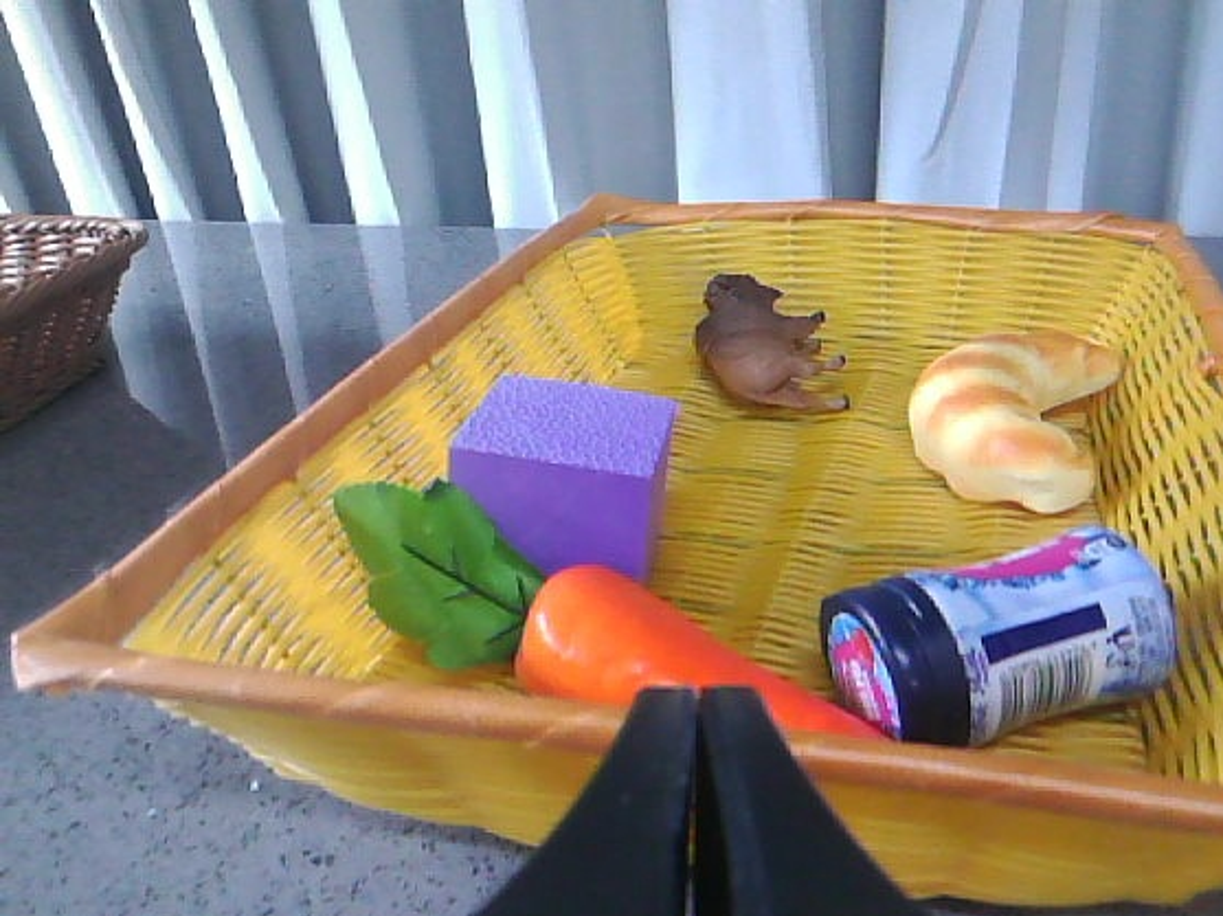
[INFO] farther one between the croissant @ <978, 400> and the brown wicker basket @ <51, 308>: brown wicker basket
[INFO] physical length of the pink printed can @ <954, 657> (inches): 3
